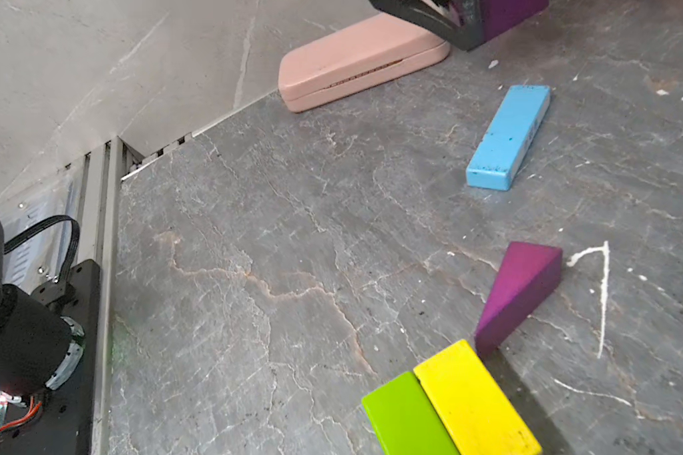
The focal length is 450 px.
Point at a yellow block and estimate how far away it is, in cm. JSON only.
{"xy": [485, 425], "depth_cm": 19.4}
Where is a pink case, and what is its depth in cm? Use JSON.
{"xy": [378, 50], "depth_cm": 40.4}
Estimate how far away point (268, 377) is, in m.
0.285
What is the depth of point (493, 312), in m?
0.223
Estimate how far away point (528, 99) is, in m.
0.320
